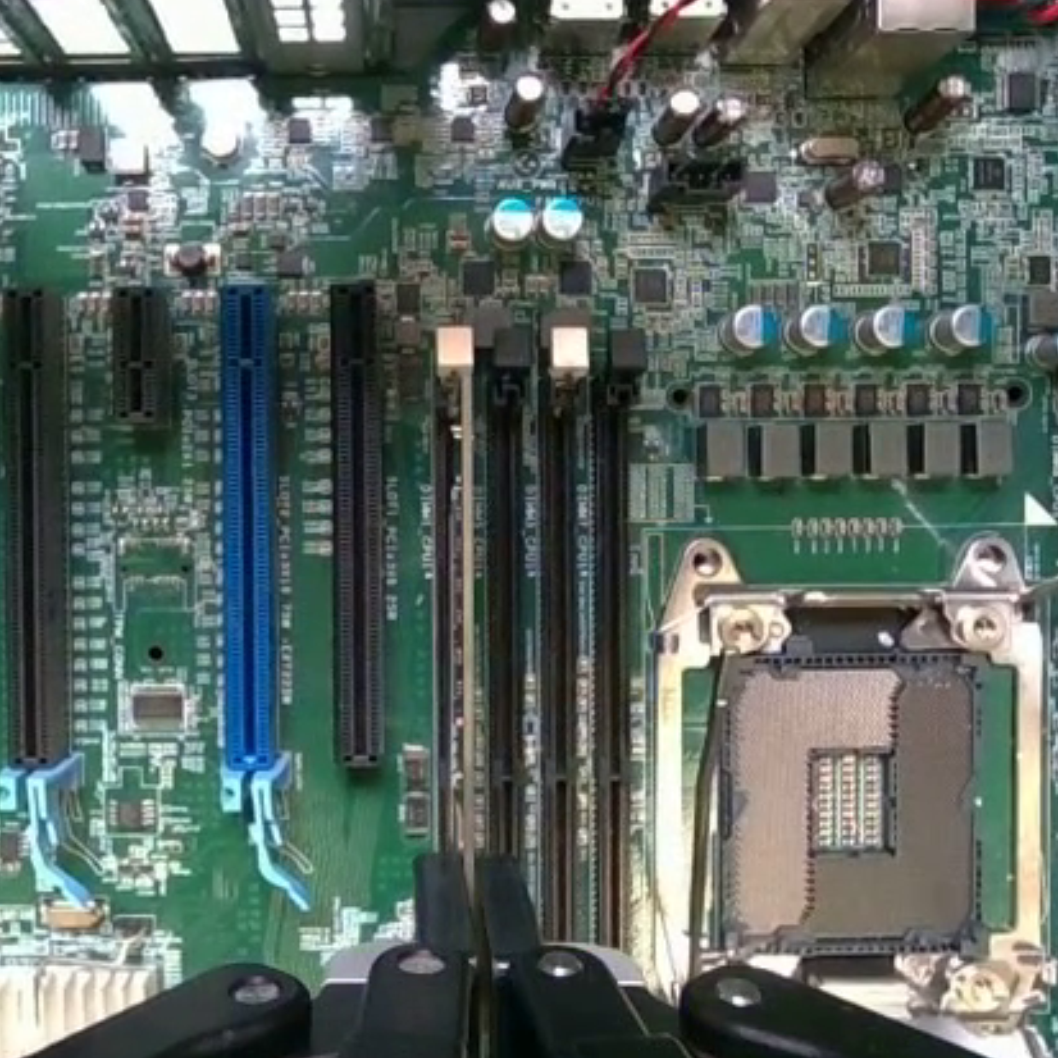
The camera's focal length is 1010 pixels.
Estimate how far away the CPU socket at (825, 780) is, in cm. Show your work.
Real size ≈ 7.7 cm
Edges: (654, 780), (1043, 780)
Apparent size = 1043 - 654 = 389 px
Distance from the camera = focal length × real size / apparent size = 1010 × 7.7 / 389 = 20.0 cm
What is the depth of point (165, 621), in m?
0.20
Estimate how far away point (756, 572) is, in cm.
19.7
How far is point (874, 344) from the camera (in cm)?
19.2
